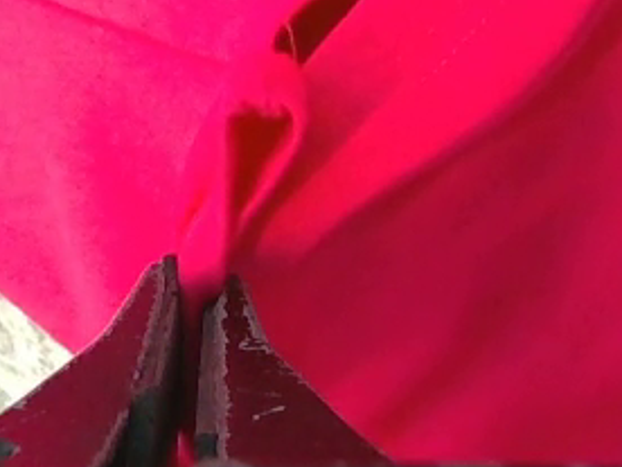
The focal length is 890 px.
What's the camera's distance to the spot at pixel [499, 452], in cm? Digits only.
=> 18.5
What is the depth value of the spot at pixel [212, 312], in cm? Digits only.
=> 12.4
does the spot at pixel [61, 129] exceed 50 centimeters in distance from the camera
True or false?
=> False
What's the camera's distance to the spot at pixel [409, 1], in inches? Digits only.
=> 6.9
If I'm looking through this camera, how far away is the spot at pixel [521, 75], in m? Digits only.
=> 0.164
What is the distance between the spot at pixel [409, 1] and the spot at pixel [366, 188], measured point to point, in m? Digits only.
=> 0.039
